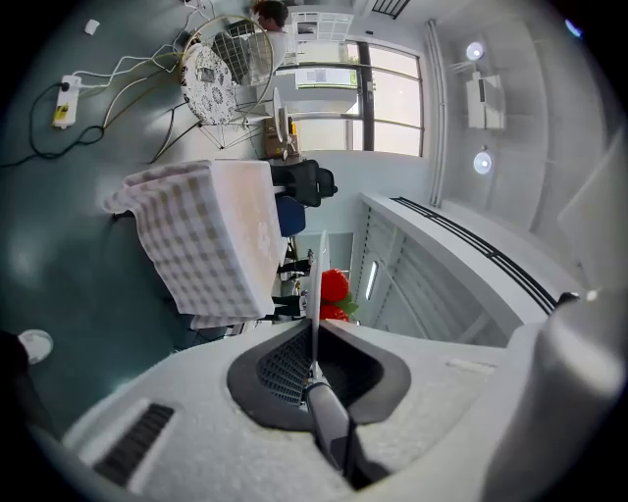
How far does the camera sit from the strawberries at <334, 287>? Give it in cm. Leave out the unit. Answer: 12.9
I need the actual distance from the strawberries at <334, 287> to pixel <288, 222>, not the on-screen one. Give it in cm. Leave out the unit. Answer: 146.1
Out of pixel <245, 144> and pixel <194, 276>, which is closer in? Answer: pixel <194, 276>
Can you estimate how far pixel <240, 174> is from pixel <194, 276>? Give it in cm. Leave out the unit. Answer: 40.6
